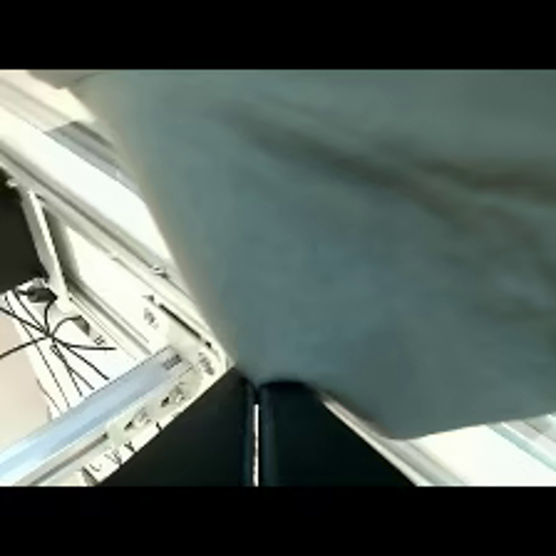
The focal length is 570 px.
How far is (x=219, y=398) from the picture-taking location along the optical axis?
132mm

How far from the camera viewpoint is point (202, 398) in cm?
13.2

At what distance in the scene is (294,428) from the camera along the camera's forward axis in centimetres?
11.8

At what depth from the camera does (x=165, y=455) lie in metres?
0.105

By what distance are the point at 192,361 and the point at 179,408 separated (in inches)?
1.62

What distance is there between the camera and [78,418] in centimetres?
40.2

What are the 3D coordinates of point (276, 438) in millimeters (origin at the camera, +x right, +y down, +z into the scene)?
(7, 26, 116)

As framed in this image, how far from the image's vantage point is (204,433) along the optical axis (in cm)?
11.4

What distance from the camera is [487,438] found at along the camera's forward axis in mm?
251

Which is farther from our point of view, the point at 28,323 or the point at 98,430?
the point at 28,323

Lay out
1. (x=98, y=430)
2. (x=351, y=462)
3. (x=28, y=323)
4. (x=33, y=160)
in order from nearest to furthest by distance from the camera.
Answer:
1. (x=351, y=462)
2. (x=98, y=430)
3. (x=33, y=160)
4. (x=28, y=323)

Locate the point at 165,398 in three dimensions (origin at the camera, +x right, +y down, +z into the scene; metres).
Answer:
(-0.059, 0.069, 0.435)

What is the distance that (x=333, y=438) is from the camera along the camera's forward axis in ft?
0.370

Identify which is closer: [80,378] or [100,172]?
[100,172]

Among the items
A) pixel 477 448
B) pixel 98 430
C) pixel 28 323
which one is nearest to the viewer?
pixel 477 448

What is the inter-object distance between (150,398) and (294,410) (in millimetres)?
313

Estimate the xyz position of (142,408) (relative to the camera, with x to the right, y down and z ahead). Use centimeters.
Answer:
(-7.3, 7.4, 42.3)

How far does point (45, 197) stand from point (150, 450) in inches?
20.24

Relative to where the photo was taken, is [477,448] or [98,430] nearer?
[477,448]

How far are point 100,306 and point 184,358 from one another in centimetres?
17.9

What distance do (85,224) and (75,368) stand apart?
0.277 meters

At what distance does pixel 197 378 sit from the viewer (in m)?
0.439

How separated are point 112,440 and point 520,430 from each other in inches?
10.64
